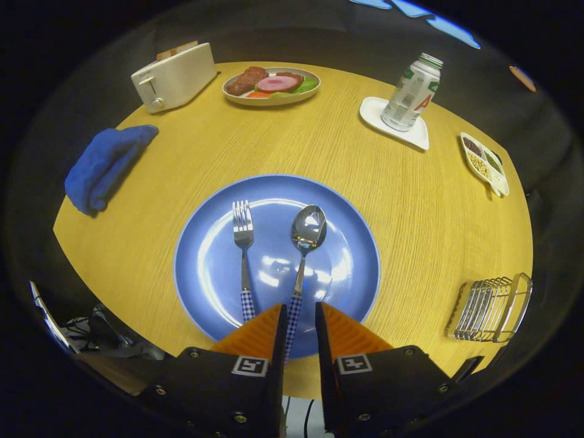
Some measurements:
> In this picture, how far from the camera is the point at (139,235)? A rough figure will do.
roughly 0.21 m
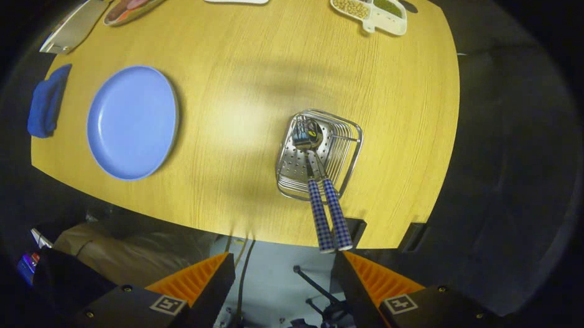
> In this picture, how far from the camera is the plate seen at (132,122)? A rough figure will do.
roughly 0.26 m
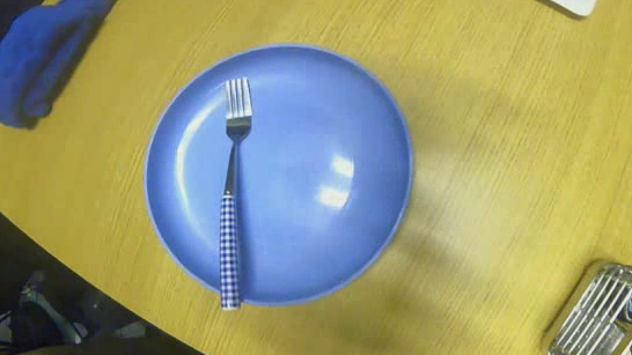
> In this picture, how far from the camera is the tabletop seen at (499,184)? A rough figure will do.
roughly 0.26 m
